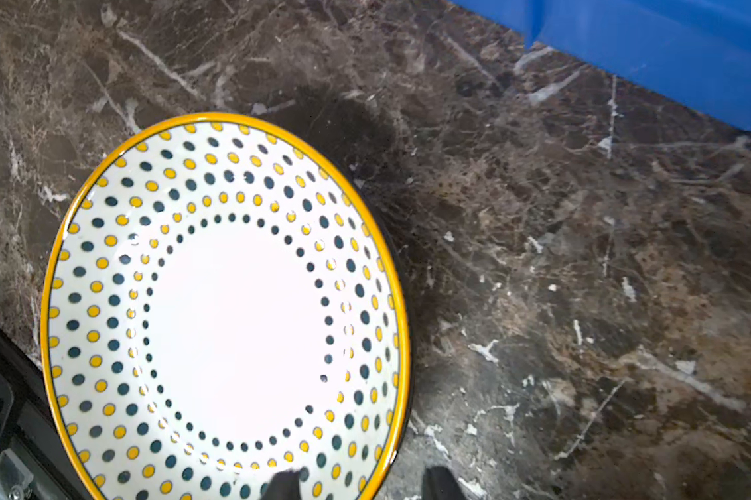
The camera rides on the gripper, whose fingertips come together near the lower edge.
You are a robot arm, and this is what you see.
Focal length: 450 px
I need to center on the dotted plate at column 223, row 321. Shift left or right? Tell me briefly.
It's left for the dotted plate at column 223, row 321.

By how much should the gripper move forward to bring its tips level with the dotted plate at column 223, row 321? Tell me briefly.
About 0.141 metres, forward only.

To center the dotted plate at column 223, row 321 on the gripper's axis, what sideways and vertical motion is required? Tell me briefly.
Move 0.075 metres to the left and 0.062 metres down.

